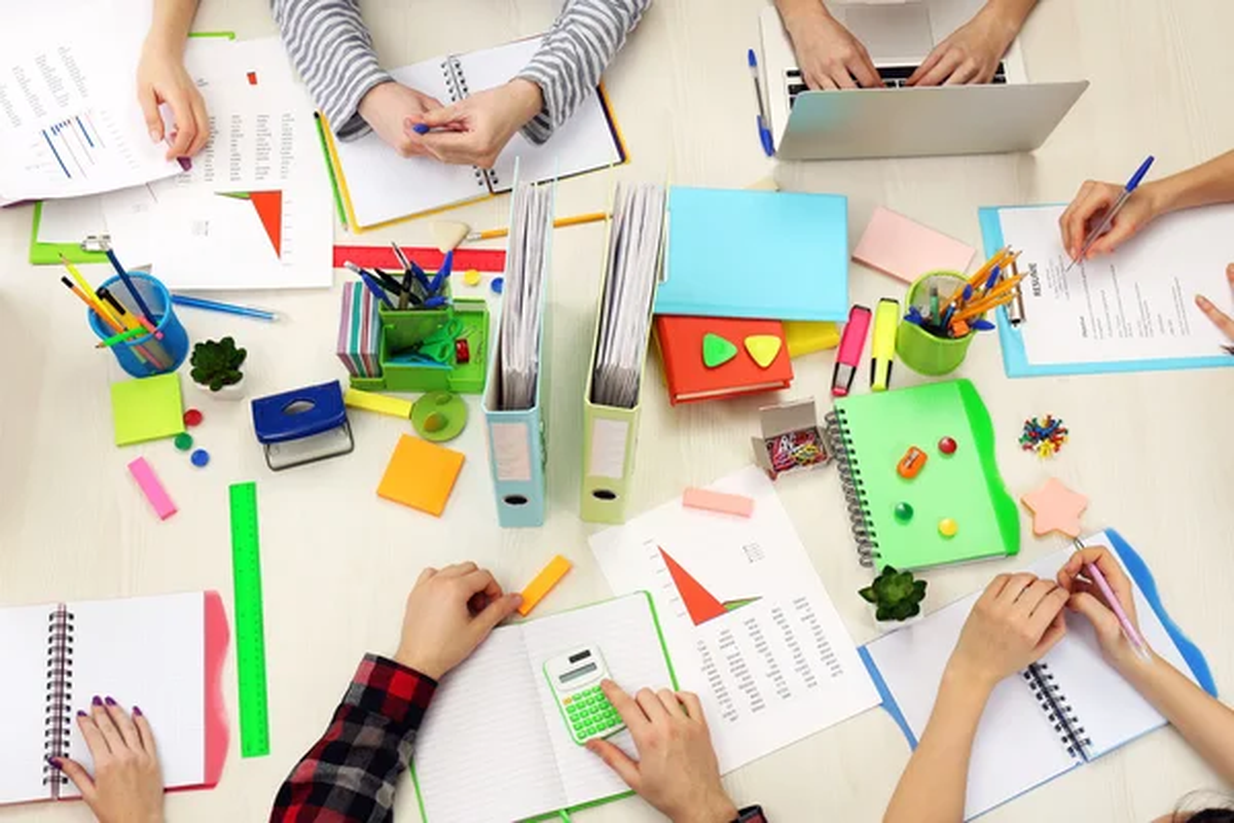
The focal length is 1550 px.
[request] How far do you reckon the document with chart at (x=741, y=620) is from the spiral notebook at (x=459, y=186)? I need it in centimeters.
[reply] Roughly 61.6 cm
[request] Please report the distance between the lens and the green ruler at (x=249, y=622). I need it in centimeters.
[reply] Roughly 167.4 cm
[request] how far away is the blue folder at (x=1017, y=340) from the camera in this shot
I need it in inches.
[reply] Roughly 71.4 in
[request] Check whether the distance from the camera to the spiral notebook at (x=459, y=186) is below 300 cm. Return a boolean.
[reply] True
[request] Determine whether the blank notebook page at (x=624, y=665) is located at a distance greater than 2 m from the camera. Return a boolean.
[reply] False
